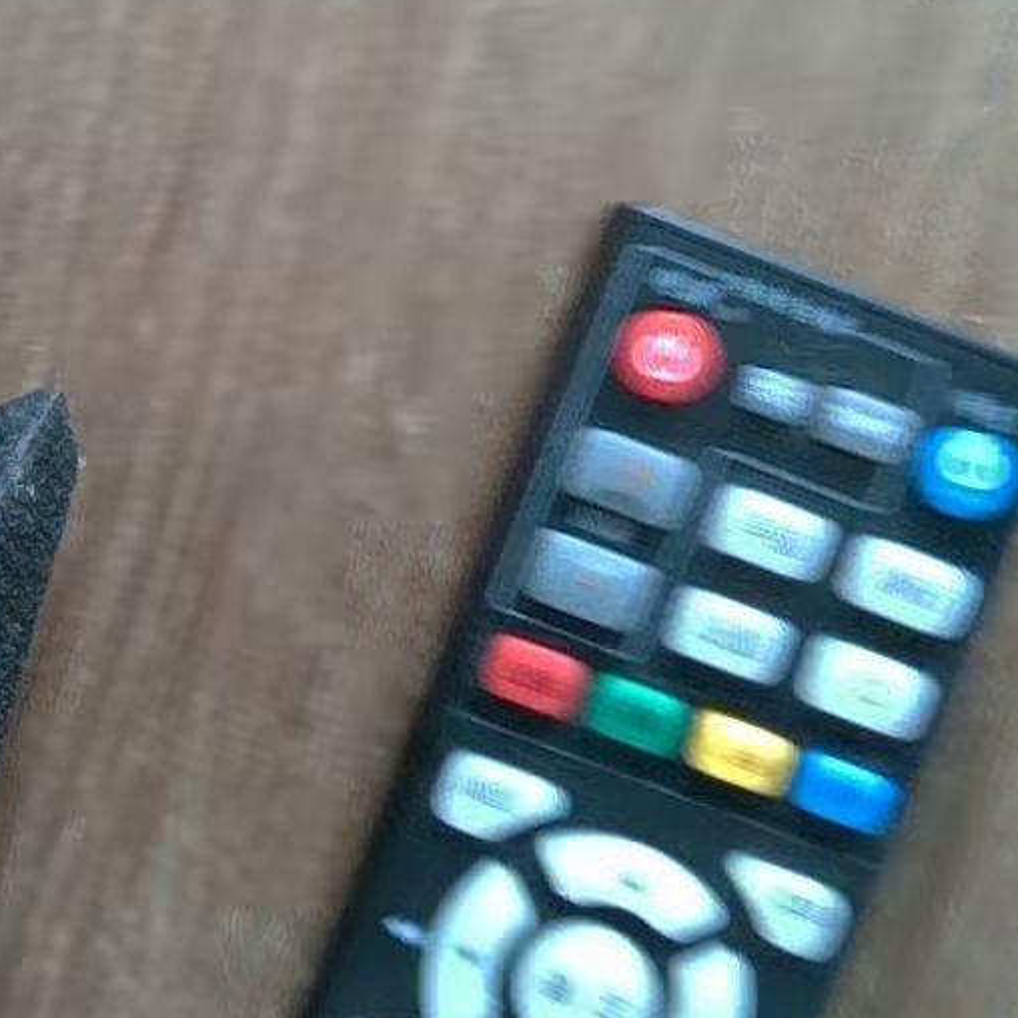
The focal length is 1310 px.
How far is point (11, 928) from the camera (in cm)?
14.9
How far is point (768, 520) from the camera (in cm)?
13.6
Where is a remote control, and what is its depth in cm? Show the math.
Location: (786, 445)
Edges: (434, 682), (884, 857)
Apparent span = sqrt((884 - 434)**2 + (857 - 682)**2) = 483 px
Actual span ~ 5.1 cm
Distance from the camera = focal length * actual span / apparent span = 1310 * 5.1 / 483 = 13.8 cm
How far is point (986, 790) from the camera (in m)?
0.149
